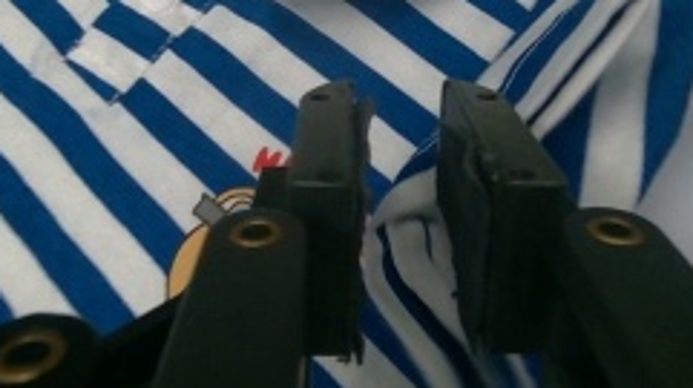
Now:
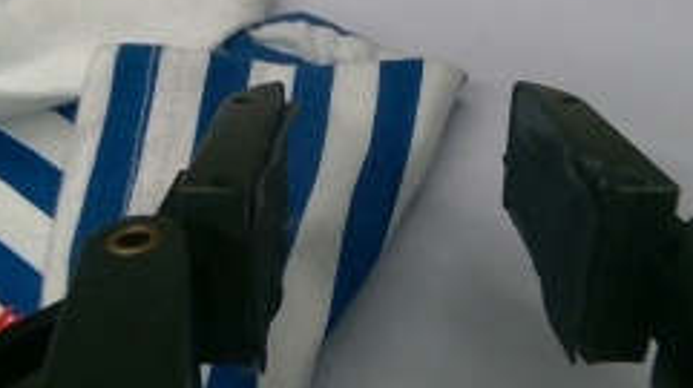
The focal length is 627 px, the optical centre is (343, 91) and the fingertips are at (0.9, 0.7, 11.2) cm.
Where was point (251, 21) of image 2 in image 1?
out of view
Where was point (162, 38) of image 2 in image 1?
out of view
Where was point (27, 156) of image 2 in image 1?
[319, 38]
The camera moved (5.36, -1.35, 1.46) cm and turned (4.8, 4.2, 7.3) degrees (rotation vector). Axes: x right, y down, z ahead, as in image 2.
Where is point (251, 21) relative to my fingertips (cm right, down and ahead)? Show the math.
In image 1: out of view, so can't triangulate
Estimated depth ≈ 14.5 cm
Right of the camera = (x - centre x) * depth / focal length = (251 - 343) * 14.5 / 627 = -2.1 cm
Down from the camera = (y - centre y) * depth / focal length = (21 - 91) * 14.5 / 627 = -1.6 cm
From the fingertips = (right, down, depth) - fingertips = (-2.1, -1.6, 14.5) - (0.9, 0.7, 11.2) = (-3.0, -2.3, 3.3) cm
Between the fingers? no
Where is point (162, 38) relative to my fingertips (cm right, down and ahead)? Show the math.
In image 1: out of view, so can't triangulate
Estimated depth ≈ 14.4 cm
Right of the camera = (x - centre x) * depth / focal length = (162 - 343) * 14.4 / 627 = -4.2 cm
Down from the camera = (y - centre y) * depth / focal length = (38 - 91) * 14.4 / 627 = -1.2 cm
From the fingertips = (right, down, depth) - fingertips = (-4.2, -1.2, 14.4) - (0.9, 0.7, 11.2) = (-5.1, -1.9, 3.2) cm
Between the fingers? no
